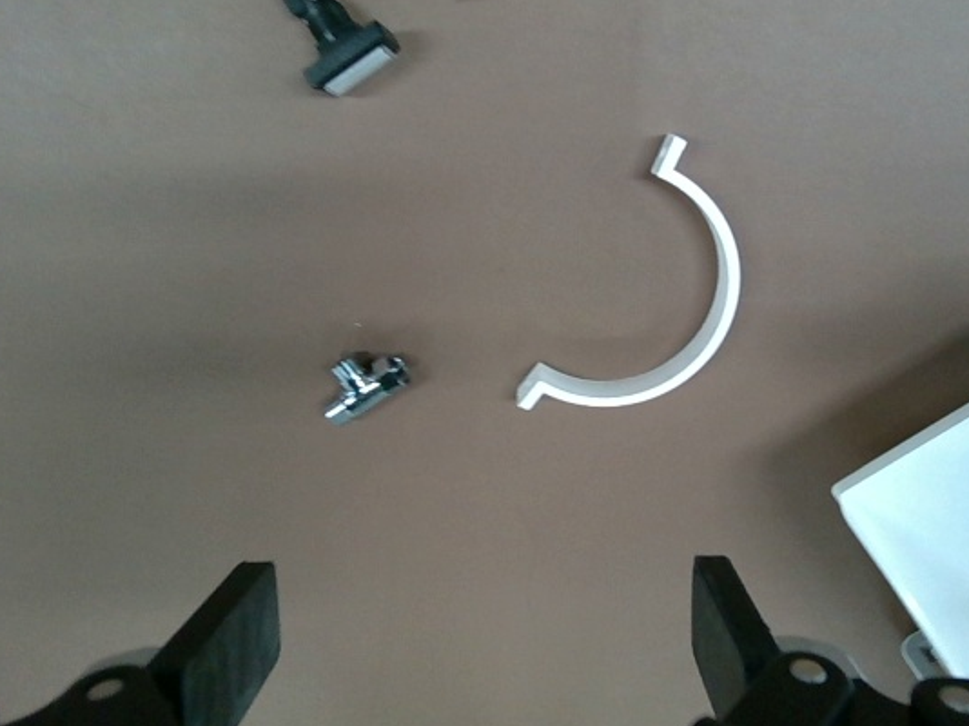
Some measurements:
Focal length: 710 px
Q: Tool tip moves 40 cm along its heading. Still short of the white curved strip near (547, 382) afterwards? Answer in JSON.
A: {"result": false}
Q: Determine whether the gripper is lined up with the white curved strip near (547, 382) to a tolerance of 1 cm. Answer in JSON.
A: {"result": false}
